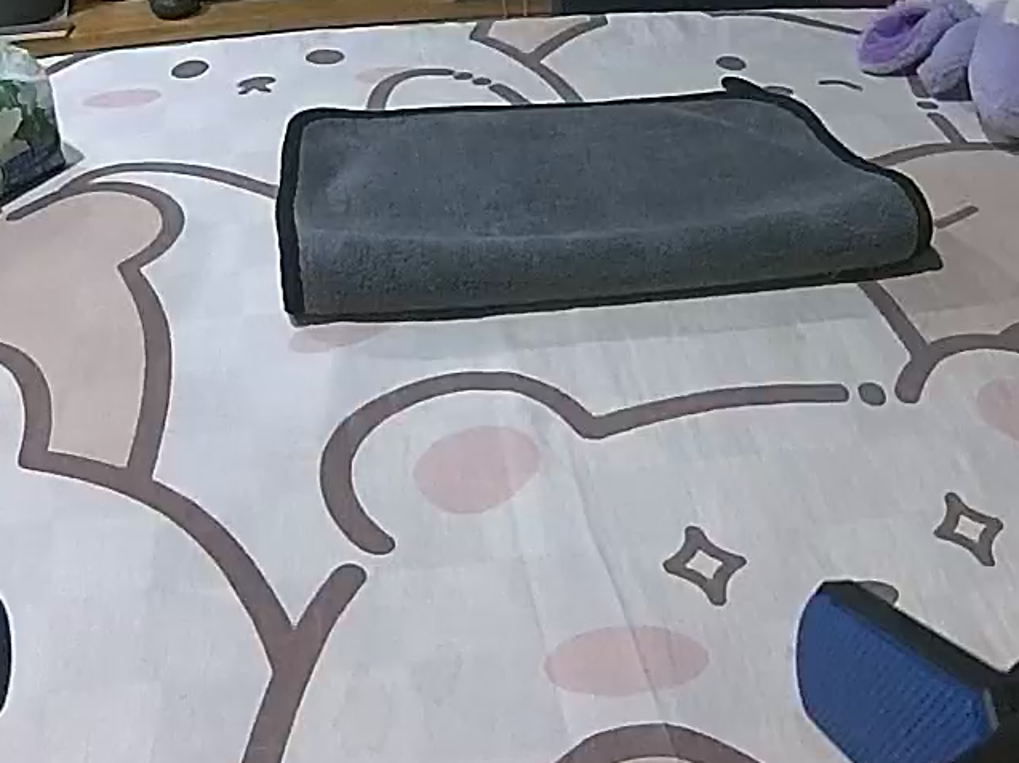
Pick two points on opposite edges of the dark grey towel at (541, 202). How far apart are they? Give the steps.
True size ≈ 29.8 cm
Opposite edges: (279, 220), (905, 178)
Size in pixels = √((905 - 279)² + (220 - 178)²) = 627 px
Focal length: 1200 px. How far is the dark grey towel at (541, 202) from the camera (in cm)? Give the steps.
Distance = focal length · true size / size in pixels = 1200 · 29.8 / 627 = 57.0 cm
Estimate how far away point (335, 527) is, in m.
0.409
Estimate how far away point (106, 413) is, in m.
0.467
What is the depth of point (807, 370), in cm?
47.1
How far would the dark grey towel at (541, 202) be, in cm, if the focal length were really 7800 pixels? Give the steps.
Distance = focal length · true size / size in pixels = 7800 · 29.8 / 627 = 370.7 cm
